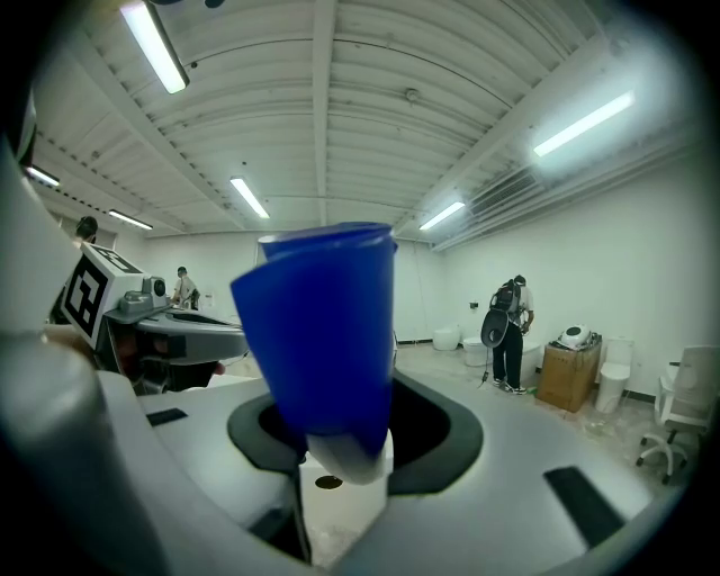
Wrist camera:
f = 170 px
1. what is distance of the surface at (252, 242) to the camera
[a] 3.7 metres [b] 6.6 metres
[a]
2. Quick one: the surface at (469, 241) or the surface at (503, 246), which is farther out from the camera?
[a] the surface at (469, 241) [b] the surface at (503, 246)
[a]
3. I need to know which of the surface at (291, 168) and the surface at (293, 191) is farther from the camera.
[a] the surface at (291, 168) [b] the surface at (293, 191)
[b]
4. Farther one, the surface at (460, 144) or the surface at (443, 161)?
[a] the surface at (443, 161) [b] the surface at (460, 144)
[a]
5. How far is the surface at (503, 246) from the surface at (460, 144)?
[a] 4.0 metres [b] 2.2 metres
[b]
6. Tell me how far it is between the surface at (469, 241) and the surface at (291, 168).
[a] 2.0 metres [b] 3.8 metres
[b]
